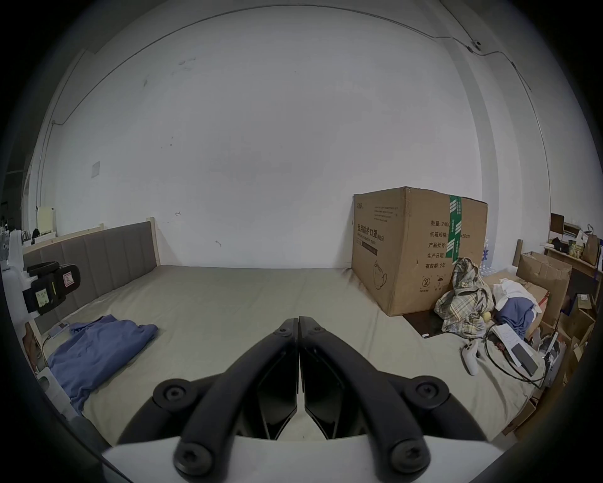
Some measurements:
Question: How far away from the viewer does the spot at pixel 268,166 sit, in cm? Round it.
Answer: 105 centimeters

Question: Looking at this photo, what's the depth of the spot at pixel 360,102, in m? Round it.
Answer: 0.95 meters

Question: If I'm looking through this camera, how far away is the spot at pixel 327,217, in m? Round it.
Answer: 1.13 meters

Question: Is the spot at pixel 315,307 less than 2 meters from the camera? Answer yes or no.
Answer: Yes

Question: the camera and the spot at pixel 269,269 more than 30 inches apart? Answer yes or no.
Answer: Yes

